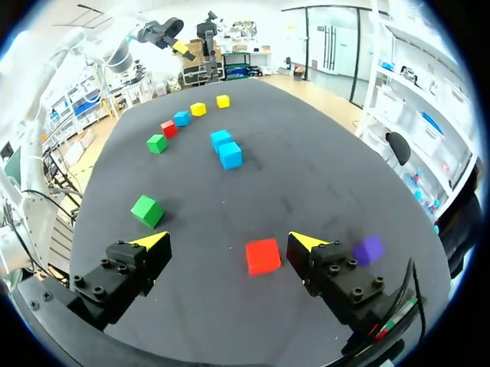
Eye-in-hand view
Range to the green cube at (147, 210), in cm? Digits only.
18.5
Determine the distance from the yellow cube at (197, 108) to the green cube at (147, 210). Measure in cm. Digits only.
32.1
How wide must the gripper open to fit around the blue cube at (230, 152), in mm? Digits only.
35
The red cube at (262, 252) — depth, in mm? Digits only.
142
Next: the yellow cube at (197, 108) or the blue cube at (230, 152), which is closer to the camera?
blue cube
